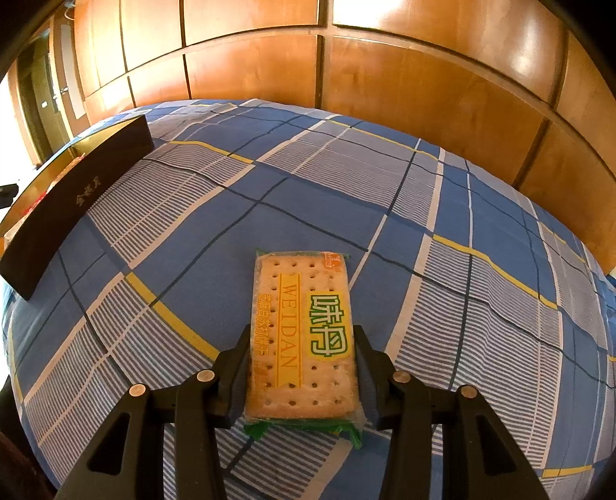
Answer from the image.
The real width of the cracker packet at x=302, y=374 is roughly 0.045 metres.
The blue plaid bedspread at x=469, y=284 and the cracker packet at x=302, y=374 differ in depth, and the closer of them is the cracker packet.
